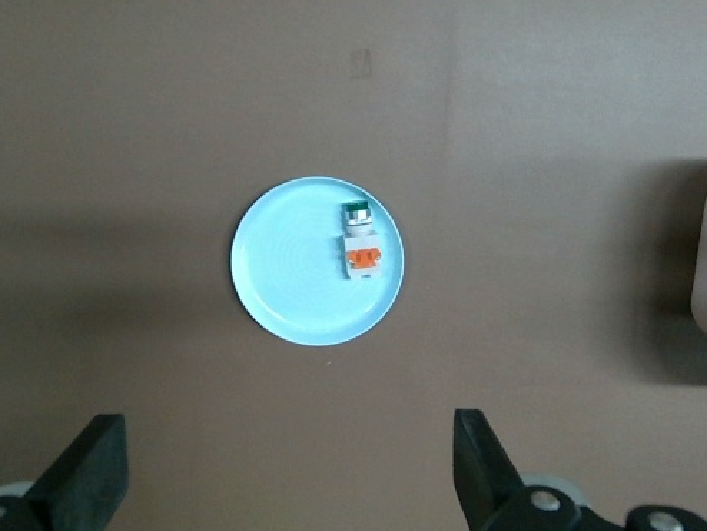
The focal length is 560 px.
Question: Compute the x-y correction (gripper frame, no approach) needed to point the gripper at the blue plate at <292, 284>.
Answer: Left: 2.9 centimetres, then down: 5.3 centimetres

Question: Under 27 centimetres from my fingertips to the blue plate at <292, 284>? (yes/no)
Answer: No

